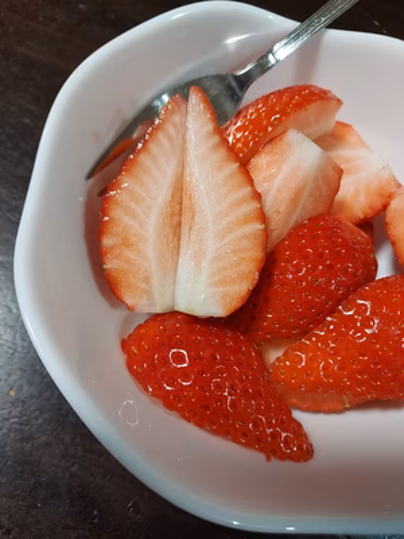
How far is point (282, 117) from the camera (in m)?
0.119
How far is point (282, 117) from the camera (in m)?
0.119
